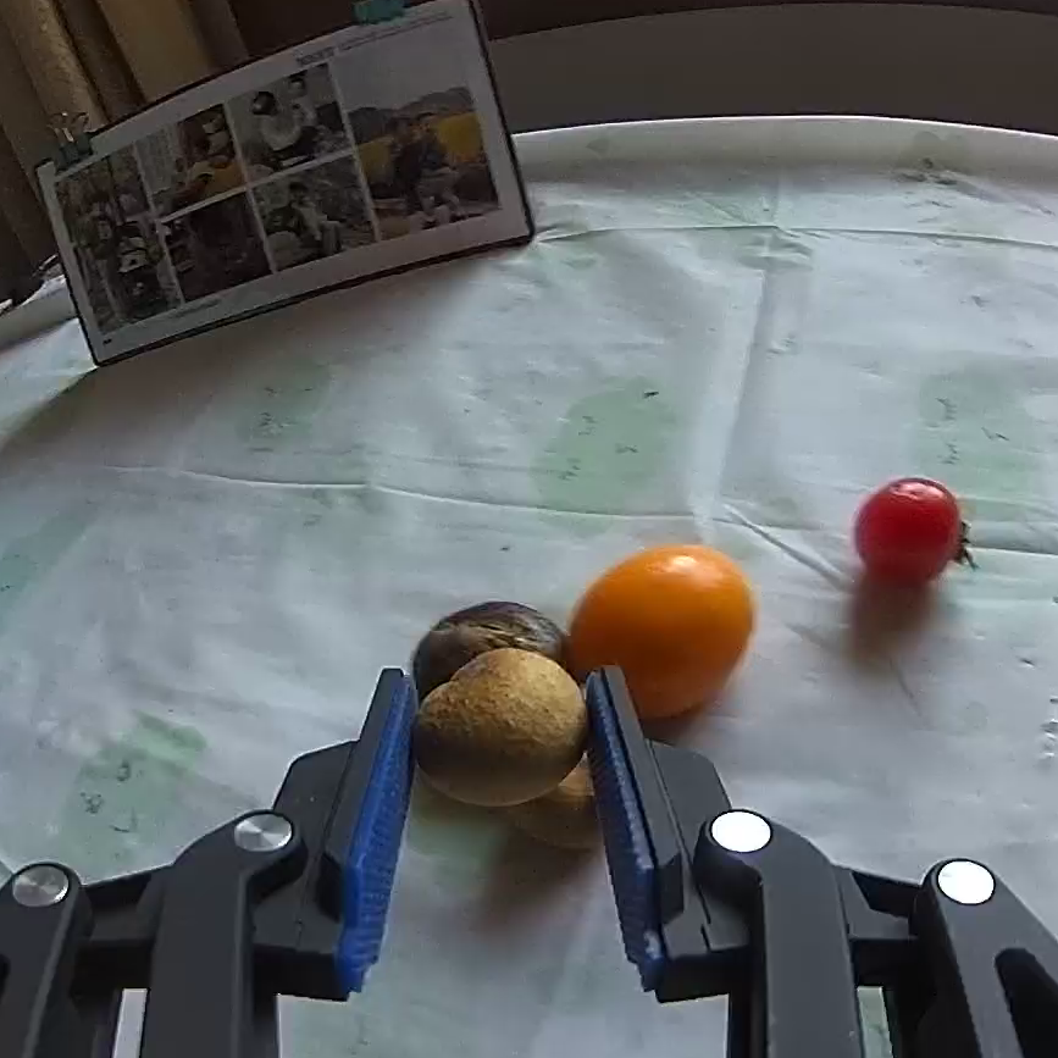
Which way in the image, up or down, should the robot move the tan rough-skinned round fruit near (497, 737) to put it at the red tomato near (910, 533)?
up
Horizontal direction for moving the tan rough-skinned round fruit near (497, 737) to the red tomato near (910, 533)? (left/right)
right
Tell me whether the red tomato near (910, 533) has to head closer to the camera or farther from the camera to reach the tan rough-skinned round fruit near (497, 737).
closer
